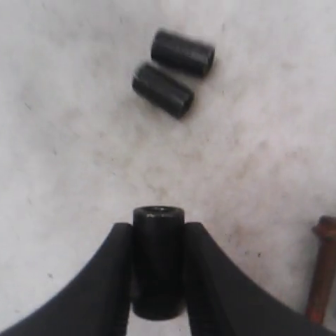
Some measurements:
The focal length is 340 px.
Question: What's the range from the camera to the black sleeve at [158, 266]? I need it in cm. Reply in plain English.
Answer: The black sleeve at [158, 266] has a depth from the camera of 10.8 cm.

Question: If you measured straight from point [191, 288] to the black sleeve at [158, 266] with a ruler, what would you get? I need it in cm. Reply in plain English.
Answer: The estimated distance from the black sleeve at [158, 266] to point [191, 288] is 1.2 cm.

Question: Verify: point [240, 175] has smaller depth from the camera than point [186, 307]. Return a boolean.
Answer: False

Question: How far away does point [191, 288] sit from the point where this was shot? I need it in cm. Reply in plain English.
Answer: Seen from the camera, point [191, 288] lies at a depth of 10.3 cm.

Question: Is point [236, 220] less than 10 cm away from where the picture was taken? Return a boolean.
Answer: False

Question: What depth would a depth sensor at the camera report for point [295, 317]? I need it in cm. Reply in plain English.
Answer: In camera coordinates, point [295, 317] has a depth of 6.8 cm.

Question: Tell me the distance from the viewpoint to point [166, 53]. I need it in cm. Reply in plain English.
Answer: The camera's distance to point [166, 53] comes out to 19.1 cm.

Question: How far back from the lens is point [79, 308]? I need it in cm. Reply in plain English.
Answer: The range from the camera to point [79, 308] is 6.9 cm.

